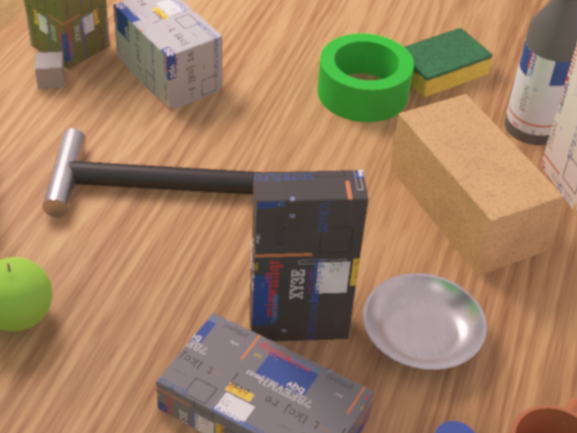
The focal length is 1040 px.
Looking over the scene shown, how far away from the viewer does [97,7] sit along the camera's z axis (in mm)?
1235

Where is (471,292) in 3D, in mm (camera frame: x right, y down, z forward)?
(181, 75, 1031)

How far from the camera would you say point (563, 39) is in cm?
109.4

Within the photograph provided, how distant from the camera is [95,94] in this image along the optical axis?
1.219m

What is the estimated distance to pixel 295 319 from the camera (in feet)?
3.127

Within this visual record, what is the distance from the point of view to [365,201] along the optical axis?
0.852 m

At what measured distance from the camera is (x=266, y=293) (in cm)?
92.4

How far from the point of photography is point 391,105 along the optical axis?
3.934 feet

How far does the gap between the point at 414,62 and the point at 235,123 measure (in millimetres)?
229

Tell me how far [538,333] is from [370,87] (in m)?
0.344

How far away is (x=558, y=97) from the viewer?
114.6cm

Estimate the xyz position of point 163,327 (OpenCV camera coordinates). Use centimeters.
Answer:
(-11.7, 10.5, 98.0)

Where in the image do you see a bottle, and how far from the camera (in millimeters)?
[546, 62], 1115 millimeters

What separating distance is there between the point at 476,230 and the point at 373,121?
0.238 meters

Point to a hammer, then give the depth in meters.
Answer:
(130, 176), 1.093 meters
